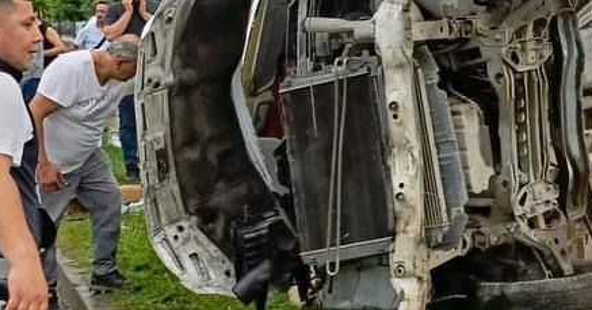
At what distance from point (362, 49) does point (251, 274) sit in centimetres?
120

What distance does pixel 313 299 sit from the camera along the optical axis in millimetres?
5510

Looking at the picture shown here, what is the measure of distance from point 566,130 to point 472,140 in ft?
2.38

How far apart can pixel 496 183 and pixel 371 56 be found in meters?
0.94

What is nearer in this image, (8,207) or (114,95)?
(8,207)

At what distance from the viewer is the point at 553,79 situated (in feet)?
18.9

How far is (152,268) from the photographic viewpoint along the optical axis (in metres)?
7.36

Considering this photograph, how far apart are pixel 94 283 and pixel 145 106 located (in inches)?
62.0

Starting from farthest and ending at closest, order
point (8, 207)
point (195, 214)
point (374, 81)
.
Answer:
1. point (195, 214)
2. point (374, 81)
3. point (8, 207)

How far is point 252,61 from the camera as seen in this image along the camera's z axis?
527cm

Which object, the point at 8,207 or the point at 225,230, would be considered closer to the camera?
the point at 8,207

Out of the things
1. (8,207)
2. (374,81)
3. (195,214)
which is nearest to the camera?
(8,207)

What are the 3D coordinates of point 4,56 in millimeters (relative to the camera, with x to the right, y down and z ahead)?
(-836, -290, 3406)

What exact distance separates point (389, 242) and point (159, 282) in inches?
94.2

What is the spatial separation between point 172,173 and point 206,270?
0.52 m

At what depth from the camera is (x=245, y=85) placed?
217 inches

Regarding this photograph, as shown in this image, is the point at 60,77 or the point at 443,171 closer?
the point at 443,171

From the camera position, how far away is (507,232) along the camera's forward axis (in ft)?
17.4

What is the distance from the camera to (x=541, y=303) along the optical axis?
5.10m

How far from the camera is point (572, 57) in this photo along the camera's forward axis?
5731 mm

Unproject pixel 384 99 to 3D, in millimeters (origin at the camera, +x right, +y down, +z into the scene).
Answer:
(384, -242, 4954)

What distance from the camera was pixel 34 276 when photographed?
10.3ft

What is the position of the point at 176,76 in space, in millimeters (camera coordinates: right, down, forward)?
(-597, -401, 5854)
